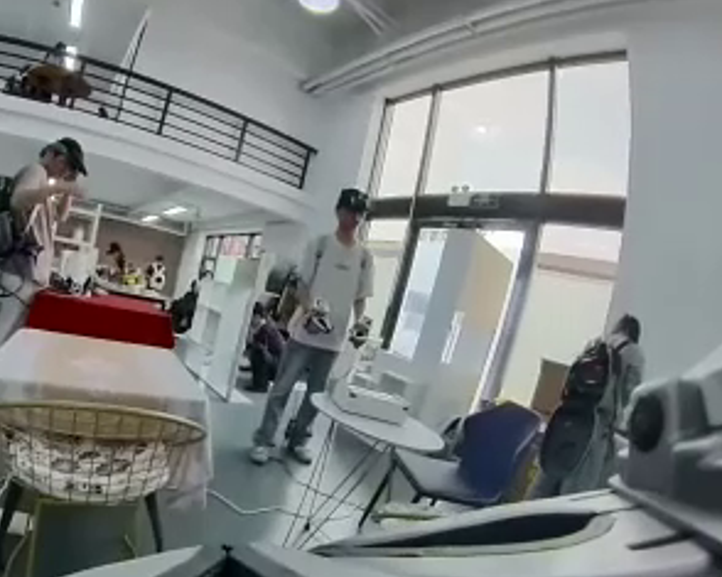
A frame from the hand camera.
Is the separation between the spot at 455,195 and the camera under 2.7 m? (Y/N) N
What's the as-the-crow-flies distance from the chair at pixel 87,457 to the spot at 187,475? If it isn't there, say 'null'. 0.30 m
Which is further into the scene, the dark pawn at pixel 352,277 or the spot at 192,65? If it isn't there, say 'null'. null
